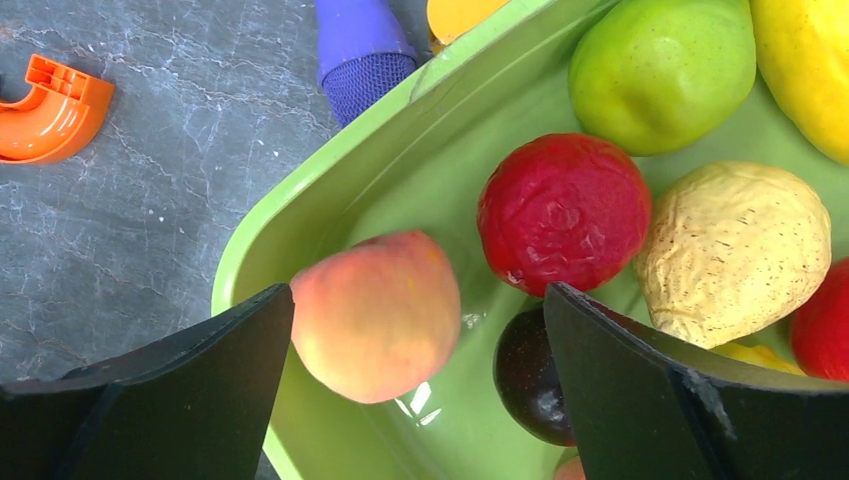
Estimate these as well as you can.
Q1. Where would the green apple land, bottom or top, once the image is given a quarter-turn clockwise?
A1. bottom

Q2. Which way would a fan aimed from the red fruit @ [564, 212] at the orange curved block @ [50, 94] push the air, right or left as seen by the camera?
A2. left

Q3. In 'from the camera, the green apple is on the ___ of the dark plum', which option is incorrect, left or right?
A3. left

Q4. Does the pale yellow fruit @ [737, 250] sit sideways between the dark plum and the image's right edge?
A4. yes

Q5. Someone who gets it right says the pale yellow fruit @ [737, 250] is on which side of the gripper in the camera view, left or right?
A5. right

Q6. Which should a helper touch first if told to work through the objects from left to right in this photo, the red fruit @ [564, 212] or the orange curved block @ [50, 94]?
A6. the orange curved block

